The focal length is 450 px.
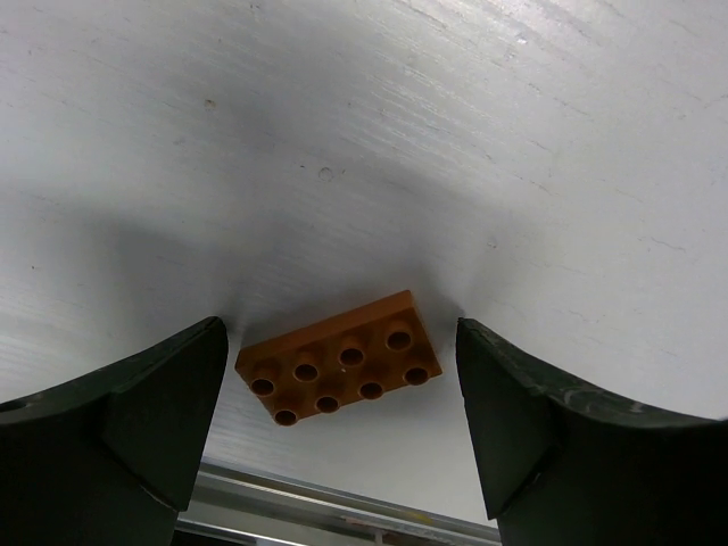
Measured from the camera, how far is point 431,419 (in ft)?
0.576

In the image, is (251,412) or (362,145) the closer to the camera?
(362,145)

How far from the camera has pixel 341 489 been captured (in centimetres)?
20.0

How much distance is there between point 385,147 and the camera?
12.0 centimetres

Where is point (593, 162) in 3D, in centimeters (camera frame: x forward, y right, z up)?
(12.3, 6.6, 3.2)

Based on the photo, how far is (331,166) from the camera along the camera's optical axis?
122 mm

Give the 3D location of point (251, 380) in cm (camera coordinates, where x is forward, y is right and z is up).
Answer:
(14.7, -3.4, -3.4)

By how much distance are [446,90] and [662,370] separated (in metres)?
0.133

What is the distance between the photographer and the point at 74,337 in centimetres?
15.1

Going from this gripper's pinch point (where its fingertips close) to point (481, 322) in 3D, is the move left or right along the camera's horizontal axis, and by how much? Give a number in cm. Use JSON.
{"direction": "right", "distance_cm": 4.8}

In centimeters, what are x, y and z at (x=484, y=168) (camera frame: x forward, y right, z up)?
(12.3, 3.6, 3.0)

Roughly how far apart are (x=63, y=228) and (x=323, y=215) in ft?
0.251

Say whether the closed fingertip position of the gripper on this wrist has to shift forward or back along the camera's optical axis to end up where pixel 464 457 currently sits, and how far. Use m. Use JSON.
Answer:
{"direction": "forward", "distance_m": 0.039}

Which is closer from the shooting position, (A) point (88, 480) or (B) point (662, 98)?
(A) point (88, 480)

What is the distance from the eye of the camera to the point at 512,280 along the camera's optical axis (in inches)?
5.62

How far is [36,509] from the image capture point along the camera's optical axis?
0.212 ft

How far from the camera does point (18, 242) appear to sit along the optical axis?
0.132 m

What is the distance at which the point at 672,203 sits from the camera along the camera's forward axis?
0.130 metres

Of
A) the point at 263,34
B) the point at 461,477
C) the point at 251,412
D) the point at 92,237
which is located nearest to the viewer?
the point at 263,34

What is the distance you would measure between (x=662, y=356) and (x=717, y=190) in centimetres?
6.4

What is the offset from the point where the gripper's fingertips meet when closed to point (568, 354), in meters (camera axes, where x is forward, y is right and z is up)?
(0.010, 0.082, -0.011)

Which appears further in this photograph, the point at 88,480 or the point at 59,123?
the point at 59,123

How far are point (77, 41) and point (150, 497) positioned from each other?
4.19 inches

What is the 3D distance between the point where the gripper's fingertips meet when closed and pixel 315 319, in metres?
0.008

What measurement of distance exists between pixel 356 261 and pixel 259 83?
2.22 inches

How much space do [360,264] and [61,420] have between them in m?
0.088

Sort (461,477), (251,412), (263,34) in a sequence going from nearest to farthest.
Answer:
(263,34)
(251,412)
(461,477)
